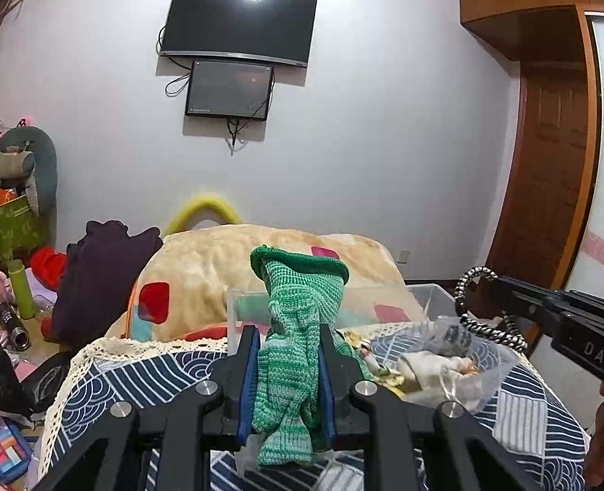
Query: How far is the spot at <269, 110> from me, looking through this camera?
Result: Around 1.325 metres.
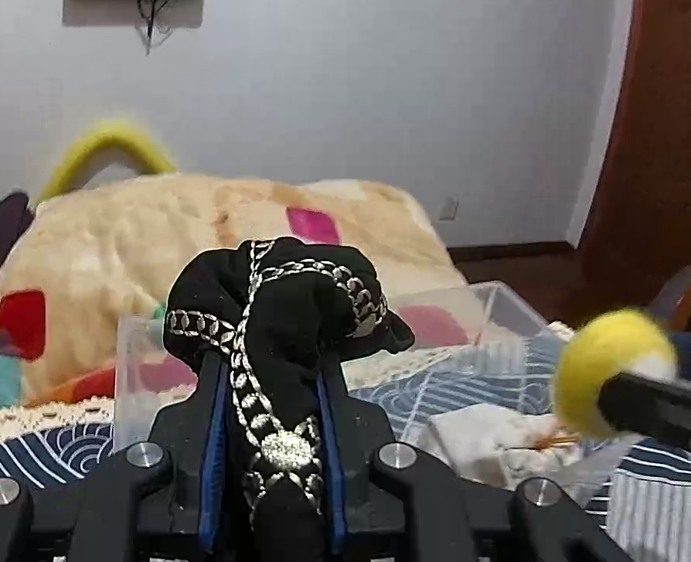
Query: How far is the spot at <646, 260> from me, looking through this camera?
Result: Around 1.846 metres.
